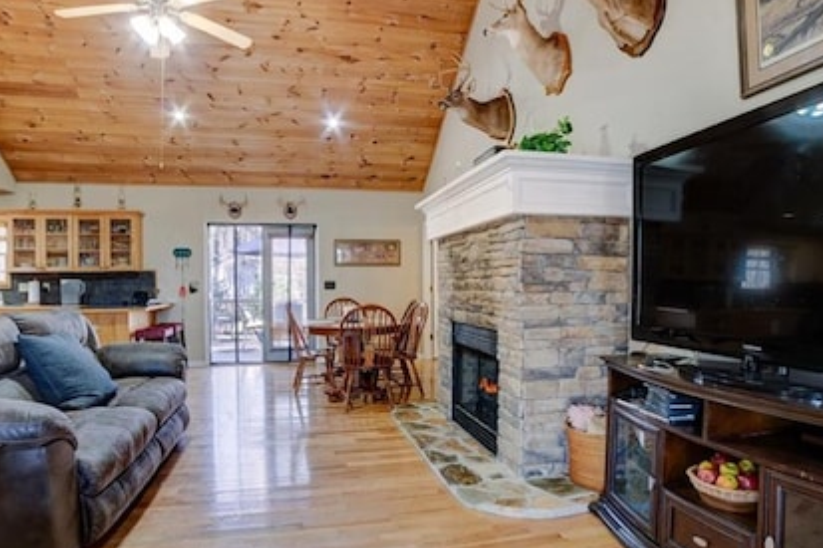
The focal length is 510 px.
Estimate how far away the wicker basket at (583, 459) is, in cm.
283.0
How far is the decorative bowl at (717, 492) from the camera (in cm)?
192.1
